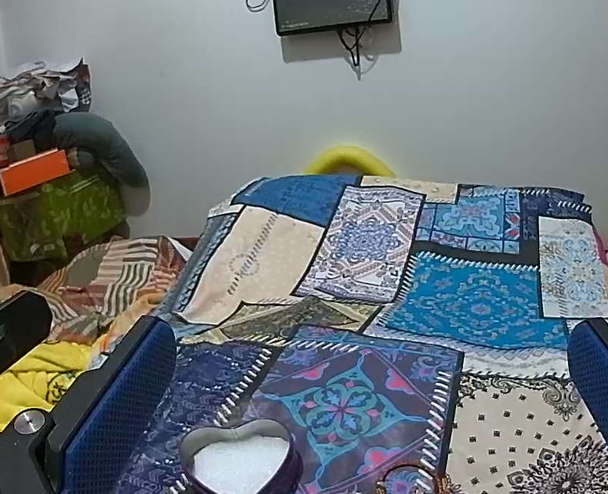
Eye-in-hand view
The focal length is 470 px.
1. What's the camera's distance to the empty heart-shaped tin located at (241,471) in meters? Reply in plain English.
I'd estimate 0.36 metres.
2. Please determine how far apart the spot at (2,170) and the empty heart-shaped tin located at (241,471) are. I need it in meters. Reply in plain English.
Approximately 1.58 metres.
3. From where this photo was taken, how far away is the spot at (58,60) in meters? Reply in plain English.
Approximately 1.81 metres.
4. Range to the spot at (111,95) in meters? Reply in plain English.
Estimated at 1.81 metres.
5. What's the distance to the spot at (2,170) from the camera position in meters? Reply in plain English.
I'd say 1.45 metres.
